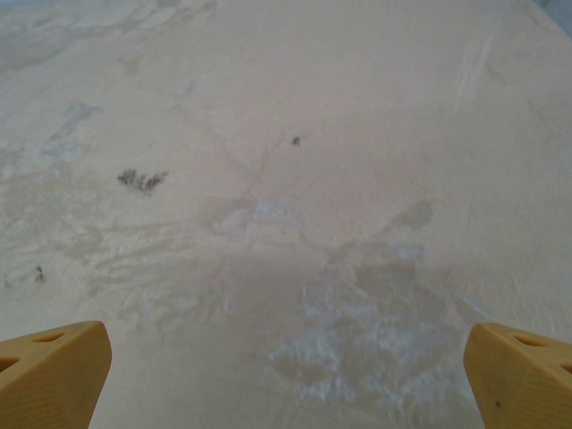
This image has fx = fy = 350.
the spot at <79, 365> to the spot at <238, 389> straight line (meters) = 0.08
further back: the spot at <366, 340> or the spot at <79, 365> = spot at <366, 340>
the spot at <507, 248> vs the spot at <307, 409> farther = spot at <507, 248>
